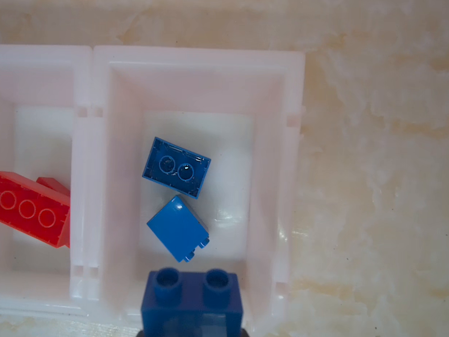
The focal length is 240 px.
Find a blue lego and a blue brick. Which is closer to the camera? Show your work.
Blue lego: at (192, 305), depth: about 7.5 cm
Blue brick: at (176, 225), depth: about 18.6 cm
Compare the depths: 7.5 < 18.6
Closer: blue lego
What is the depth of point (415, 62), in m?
0.202
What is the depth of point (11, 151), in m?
0.221
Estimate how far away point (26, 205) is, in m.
0.179
